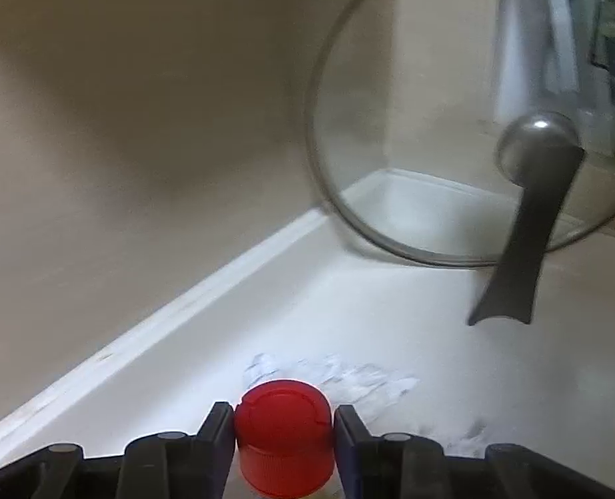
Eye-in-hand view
the beige wall @ <98, 139> depth from viewpoint (inches) = 8.0
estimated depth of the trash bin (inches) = No trash bin in view.
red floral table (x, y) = Not found.
